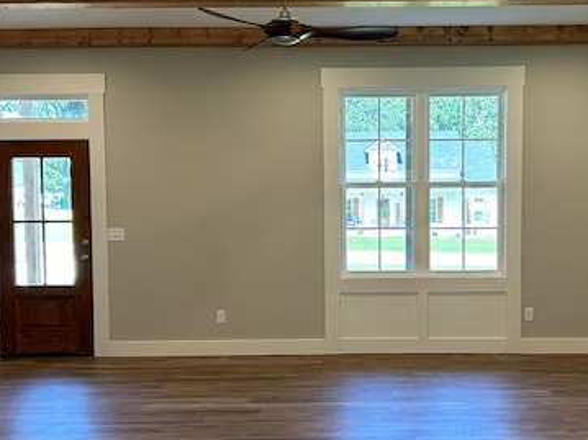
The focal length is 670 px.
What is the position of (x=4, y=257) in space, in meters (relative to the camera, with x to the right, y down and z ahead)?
(-2.66, 0.36, 6.51)

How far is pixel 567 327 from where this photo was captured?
19.8 feet

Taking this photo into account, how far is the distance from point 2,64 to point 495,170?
183 inches

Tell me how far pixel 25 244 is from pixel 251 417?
10.6 ft

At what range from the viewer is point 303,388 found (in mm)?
5085

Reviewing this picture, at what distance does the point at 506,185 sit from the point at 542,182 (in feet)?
1.10

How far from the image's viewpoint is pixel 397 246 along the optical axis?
636 cm

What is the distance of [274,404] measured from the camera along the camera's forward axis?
4.68 metres

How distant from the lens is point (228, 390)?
511cm

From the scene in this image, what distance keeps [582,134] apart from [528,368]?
2.22 meters

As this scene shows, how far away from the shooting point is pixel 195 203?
6.36m

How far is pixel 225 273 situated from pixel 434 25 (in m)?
2.94

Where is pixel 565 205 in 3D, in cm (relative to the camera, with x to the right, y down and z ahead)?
(253, -14, 601)

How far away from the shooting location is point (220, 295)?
20.8ft

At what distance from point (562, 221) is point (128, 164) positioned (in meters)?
4.06

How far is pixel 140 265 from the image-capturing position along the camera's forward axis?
640cm

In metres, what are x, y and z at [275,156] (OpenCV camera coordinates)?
(-0.16, -0.59, 6.29)

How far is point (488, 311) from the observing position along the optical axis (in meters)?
6.12
